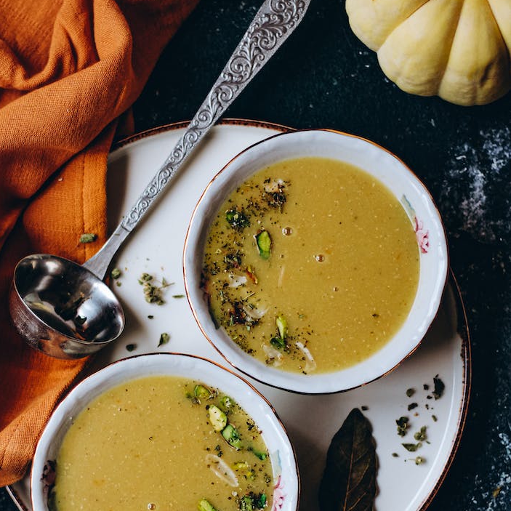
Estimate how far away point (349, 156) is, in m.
0.729
